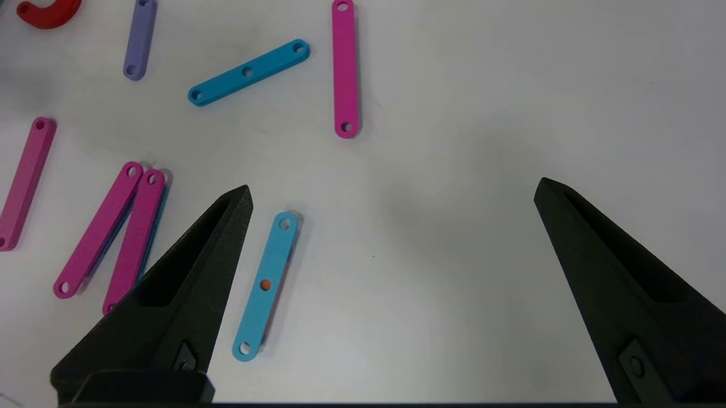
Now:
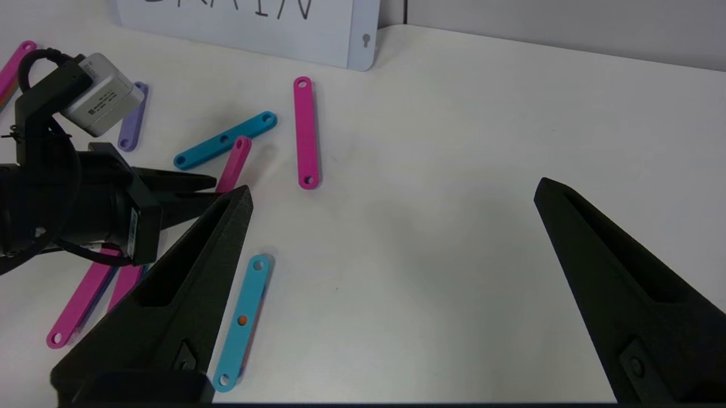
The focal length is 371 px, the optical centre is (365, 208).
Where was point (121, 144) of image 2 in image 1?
[127, 71]
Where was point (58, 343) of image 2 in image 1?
[66, 293]
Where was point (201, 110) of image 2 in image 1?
[220, 33]
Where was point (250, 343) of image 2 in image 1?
[274, 309]
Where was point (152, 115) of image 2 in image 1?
[163, 38]
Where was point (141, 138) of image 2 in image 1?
[150, 65]
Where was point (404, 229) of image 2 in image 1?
[456, 192]
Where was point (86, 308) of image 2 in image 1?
[94, 257]
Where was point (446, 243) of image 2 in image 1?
[505, 213]
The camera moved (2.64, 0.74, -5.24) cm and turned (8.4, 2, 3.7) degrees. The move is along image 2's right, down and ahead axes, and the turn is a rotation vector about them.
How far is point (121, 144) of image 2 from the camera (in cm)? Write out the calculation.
Same point in image 1: (127, 71)
Lens distortion: small
Without the rotation = (127, 71) rotated by (-8.4, -2, -3.7) degrees = (112, 143)
Disparity in x = 112 - 121 = -9 px, too small to triangulate
Estimated depth ≈ 40.4 cm
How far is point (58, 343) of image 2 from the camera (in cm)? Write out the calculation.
Same point in image 1: (66, 293)
Lens distortion: small
Without the rotation = (66, 293) rotated by (-8.4, -2, -3.7) degrees = (36, 378)
Disparity in y = 378 - 343 = 35 px
Pixels from centre = 378 - 208 = 170 px
Depth = (focal length * move down - pixels from centre * move ahead) / disparity = (371 * 0.74 - 170 * (-5.24)) / 35 = (274.54 - (-890.8)) / 35 = 1165.34 / 35 = 33.3 cm
